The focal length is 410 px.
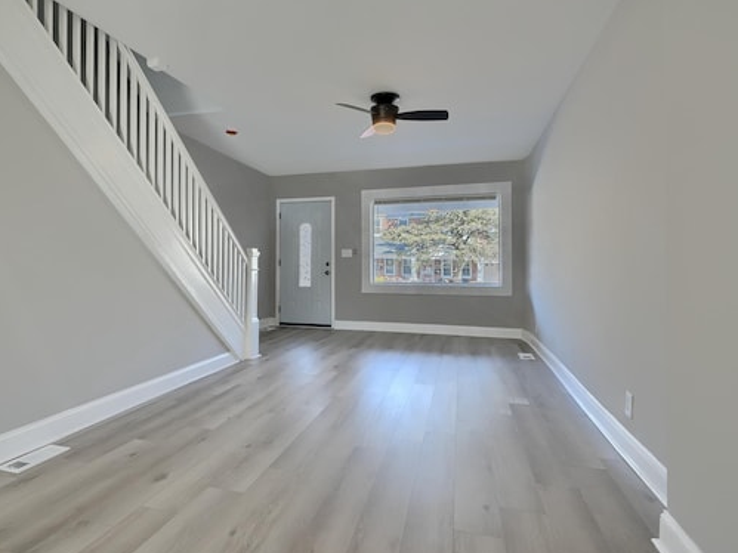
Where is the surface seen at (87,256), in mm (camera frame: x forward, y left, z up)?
(2424, 1772, 126)

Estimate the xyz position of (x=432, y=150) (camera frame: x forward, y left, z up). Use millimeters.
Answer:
(5368, -797, 1639)

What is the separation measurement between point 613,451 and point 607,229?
124 cm

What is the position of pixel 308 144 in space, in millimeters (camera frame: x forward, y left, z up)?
(4983, 764, 1641)

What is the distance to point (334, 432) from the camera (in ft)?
8.30

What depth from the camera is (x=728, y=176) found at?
1235 mm

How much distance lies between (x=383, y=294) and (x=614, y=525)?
15.9ft

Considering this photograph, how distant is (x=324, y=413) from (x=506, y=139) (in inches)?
152

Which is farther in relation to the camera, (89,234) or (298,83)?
(298,83)

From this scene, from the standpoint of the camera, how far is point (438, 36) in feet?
8.75

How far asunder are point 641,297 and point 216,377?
10.4 feet

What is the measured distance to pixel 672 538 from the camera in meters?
1.54

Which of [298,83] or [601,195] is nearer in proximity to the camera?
[601,195]

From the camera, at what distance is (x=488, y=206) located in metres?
6.19

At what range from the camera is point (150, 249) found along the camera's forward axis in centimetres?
290

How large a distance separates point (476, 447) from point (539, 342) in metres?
2.99

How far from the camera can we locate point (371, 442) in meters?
2.40

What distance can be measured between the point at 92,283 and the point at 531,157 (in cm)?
519

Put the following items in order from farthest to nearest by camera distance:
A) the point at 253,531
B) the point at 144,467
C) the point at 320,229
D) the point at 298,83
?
the point at 320,229 > the point at 298,83 > the point at 144,467 > the point at 253,531

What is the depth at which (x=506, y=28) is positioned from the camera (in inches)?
103

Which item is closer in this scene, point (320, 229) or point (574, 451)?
point (574, 451)

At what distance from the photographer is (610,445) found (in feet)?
8.17

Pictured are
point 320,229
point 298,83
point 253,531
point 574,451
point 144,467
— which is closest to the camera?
point 253,531
